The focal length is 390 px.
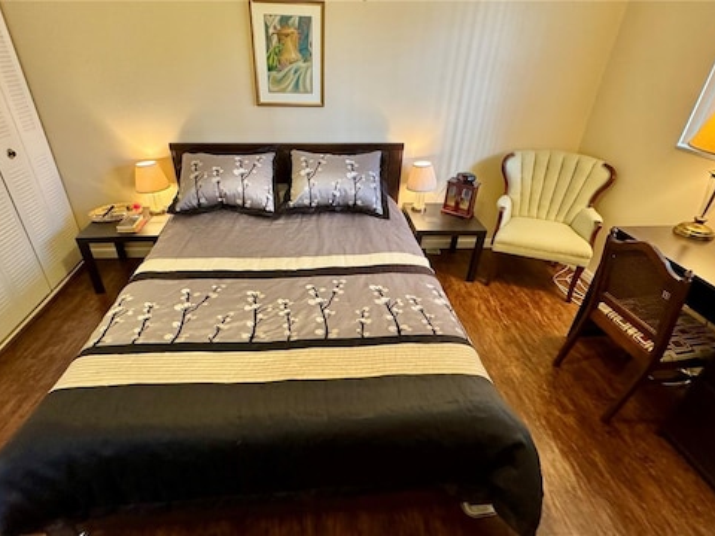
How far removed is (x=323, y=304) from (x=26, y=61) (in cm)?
235

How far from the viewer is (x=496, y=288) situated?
8.97 ft

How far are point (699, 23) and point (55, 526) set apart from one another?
137 inches

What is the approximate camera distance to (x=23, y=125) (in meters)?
2.21

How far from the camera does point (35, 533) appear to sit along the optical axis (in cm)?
111

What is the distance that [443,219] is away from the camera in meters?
2.69

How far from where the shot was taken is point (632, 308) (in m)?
1.70

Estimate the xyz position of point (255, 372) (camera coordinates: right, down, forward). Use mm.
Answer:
(-330, 338, 1232)

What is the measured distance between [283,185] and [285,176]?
8 cm

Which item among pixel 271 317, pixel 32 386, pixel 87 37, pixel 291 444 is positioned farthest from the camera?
pixel 87 37

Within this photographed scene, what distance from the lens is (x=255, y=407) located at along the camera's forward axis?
112cm

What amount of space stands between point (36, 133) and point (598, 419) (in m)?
3.48

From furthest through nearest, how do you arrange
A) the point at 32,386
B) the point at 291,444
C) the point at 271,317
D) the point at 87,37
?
the point at 87,37 → the point at 32,386 → the point at 271,317 → the point at 291,444

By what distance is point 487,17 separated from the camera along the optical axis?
2420mm

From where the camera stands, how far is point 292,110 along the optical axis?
2.54 metres

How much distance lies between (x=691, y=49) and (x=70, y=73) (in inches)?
137

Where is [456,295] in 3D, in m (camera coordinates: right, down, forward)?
(0.66, 0.19, 2.64)

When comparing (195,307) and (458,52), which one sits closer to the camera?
(195,307)

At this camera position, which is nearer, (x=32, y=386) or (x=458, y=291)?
(x=32, y=386)

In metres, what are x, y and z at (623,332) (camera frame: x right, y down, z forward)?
(1.16, 0.28, 1.74)

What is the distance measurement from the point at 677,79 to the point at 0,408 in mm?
3820

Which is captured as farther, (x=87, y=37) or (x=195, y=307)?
(x=87, y=37)

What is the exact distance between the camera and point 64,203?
2.56 m
